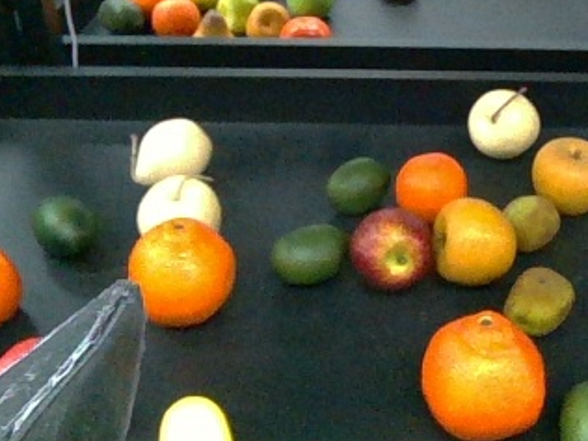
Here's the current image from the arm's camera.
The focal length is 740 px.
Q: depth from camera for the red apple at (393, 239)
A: 27.4 inches.
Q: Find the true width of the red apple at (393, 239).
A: 3.0 inches.
